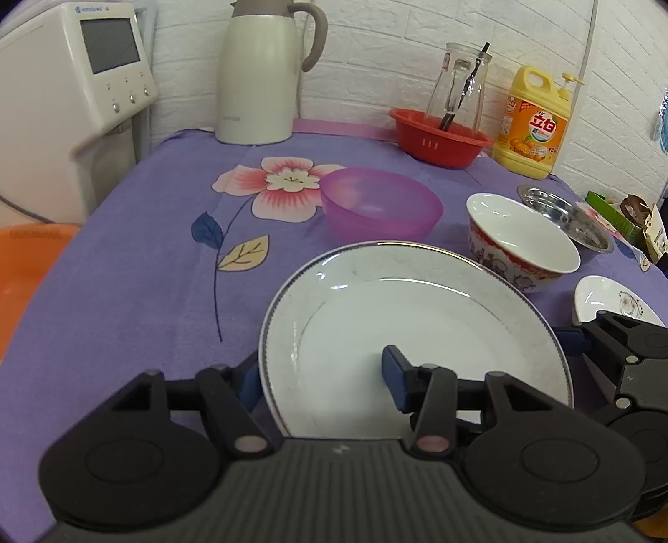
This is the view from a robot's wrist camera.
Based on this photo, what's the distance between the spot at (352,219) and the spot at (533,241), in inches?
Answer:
around 7 in
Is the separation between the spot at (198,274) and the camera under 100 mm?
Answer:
no
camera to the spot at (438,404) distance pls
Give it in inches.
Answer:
around 3 in
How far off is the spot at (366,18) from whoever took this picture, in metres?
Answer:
around 0.42 m
